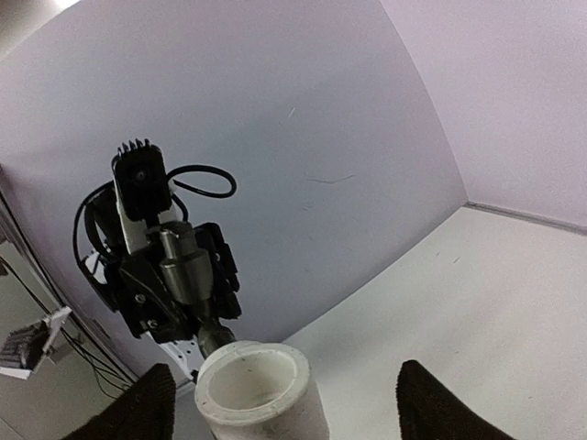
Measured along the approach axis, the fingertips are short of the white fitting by 0.9 centimeters.
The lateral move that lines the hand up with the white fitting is 1.4 centimeters to the left.
